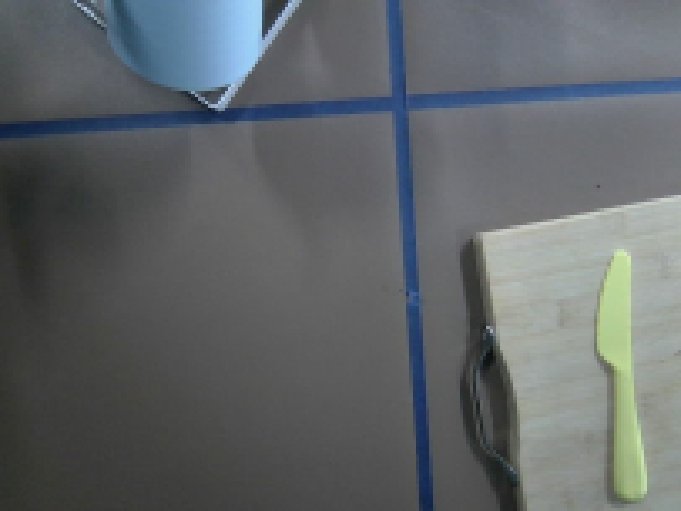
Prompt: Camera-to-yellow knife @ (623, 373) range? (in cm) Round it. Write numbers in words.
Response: thirty-four centimetres

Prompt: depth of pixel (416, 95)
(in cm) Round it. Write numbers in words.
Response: thirty-four centimetres

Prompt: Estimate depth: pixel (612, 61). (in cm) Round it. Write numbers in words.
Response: thirty-five centimetres

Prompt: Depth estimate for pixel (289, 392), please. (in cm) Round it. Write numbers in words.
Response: thirty-four centimetres

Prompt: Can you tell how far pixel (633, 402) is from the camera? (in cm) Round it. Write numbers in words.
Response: thirty-four centimetres

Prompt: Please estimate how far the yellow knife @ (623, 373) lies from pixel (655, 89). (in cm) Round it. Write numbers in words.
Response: twenty centimetres

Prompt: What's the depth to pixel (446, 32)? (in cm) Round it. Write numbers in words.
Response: thirty-four centimetres

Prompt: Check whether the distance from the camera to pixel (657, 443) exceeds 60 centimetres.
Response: no

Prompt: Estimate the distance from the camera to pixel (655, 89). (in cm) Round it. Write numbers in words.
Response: thirty-five centimetres

